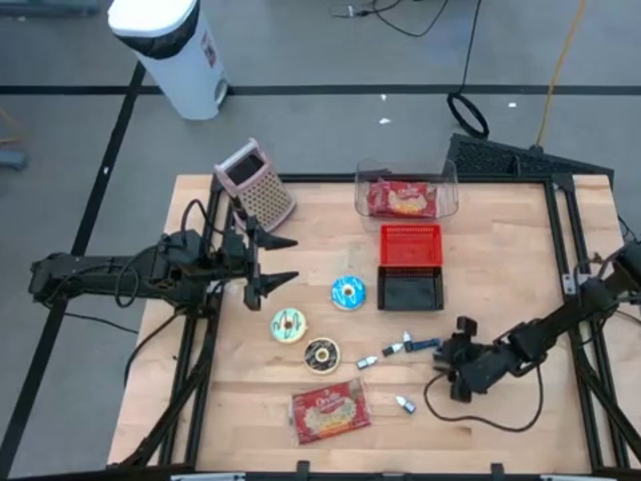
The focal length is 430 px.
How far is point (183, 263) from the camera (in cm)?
72.7
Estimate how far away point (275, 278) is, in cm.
79.3
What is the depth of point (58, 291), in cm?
80.4
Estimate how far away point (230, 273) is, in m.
0.79
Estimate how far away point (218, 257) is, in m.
0.79
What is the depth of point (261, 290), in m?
0.78
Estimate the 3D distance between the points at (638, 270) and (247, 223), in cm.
68.6
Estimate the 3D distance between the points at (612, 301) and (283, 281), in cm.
56.8
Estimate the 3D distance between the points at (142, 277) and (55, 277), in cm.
15.4
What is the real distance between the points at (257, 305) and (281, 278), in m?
0.07
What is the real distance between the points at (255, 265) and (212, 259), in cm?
7.7
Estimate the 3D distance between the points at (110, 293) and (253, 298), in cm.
34.9
